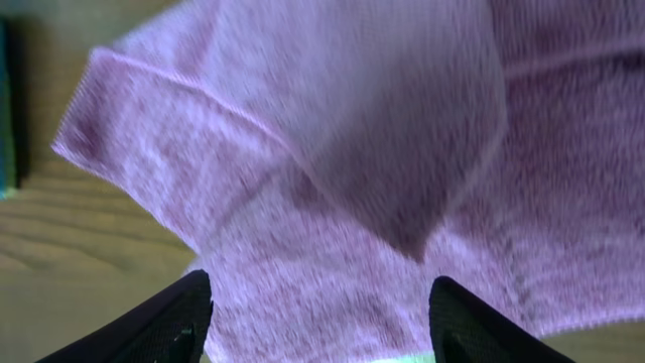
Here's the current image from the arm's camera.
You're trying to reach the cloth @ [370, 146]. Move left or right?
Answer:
right
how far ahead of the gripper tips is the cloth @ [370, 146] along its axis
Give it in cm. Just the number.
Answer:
5.5
